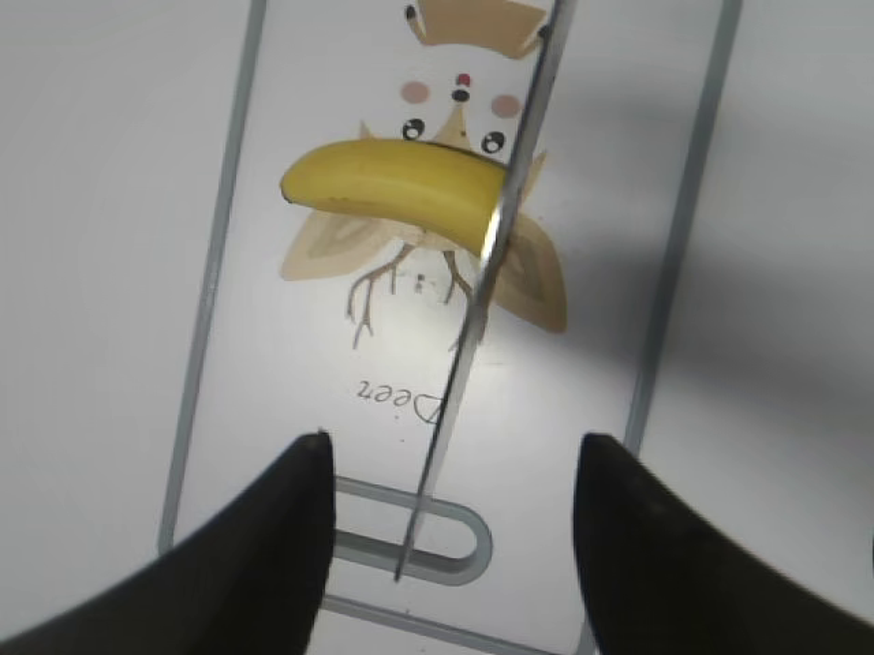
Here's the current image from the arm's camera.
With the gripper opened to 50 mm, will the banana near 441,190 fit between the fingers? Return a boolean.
True

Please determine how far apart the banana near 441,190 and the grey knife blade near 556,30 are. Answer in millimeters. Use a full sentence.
Measured point to point, the banana near 441,190 and the grey knife blade near 556,30 are 92 mm apart.

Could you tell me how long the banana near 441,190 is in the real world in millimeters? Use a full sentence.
End to end, the banana near 441,190 spans about 86 mm.

